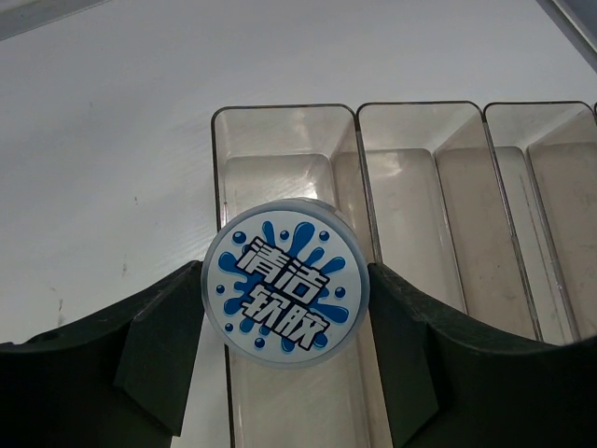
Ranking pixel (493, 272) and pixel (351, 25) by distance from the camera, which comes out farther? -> That would be pixel (351, 25).
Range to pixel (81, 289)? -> That's 216 millimetres.
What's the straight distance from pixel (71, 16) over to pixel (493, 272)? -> About 334 millimetres.
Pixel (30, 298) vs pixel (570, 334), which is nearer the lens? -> The nearer one is pixel (30, 298).
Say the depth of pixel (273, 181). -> That's 248 millimetres.
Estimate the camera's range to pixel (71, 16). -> It's 259 millimetres away.
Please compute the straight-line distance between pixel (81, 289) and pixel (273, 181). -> They're about 136 millimetres apart.
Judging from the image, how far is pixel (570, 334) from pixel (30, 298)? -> Around 351 millimetres, point to point.
